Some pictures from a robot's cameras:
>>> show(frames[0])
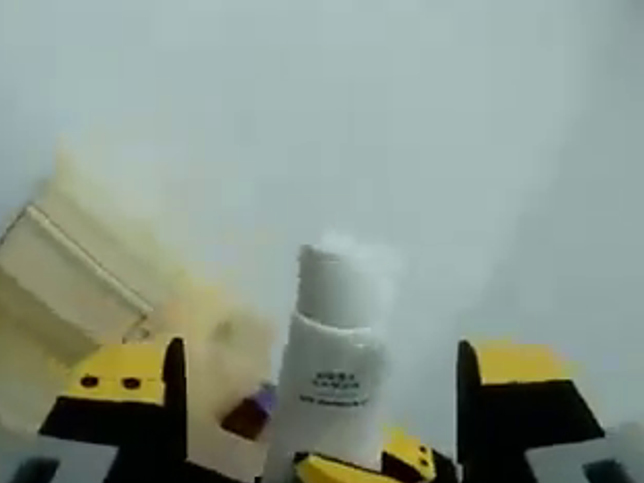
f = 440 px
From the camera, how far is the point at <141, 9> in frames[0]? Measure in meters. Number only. 0.421
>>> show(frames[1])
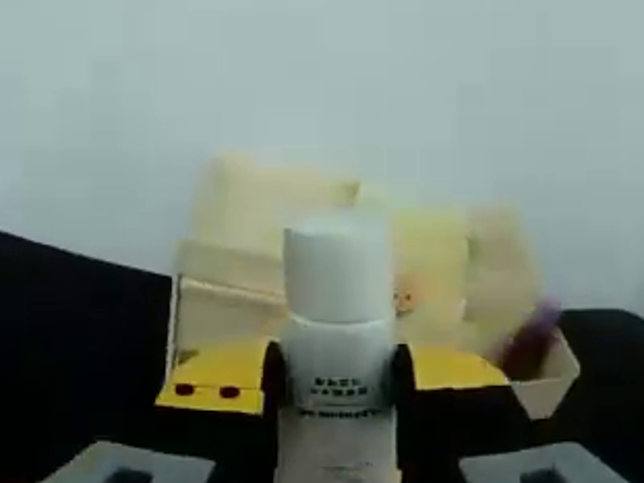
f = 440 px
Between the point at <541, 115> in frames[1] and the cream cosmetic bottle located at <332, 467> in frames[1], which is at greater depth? point at <541, 115> in frames[1]
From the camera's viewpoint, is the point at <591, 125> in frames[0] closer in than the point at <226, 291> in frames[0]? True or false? False
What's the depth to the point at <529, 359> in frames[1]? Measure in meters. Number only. 0.366
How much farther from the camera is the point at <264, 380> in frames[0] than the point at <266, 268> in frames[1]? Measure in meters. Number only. 0.277
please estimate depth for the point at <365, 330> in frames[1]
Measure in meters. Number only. 0.108
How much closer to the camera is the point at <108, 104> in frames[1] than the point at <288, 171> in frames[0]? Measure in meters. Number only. 0.173
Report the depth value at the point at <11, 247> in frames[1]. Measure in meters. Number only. 0.414
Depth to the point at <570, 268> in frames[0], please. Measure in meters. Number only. 0.739
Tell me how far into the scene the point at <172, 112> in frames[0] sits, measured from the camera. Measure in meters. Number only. 0.478
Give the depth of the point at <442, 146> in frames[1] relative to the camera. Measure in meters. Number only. 0.471
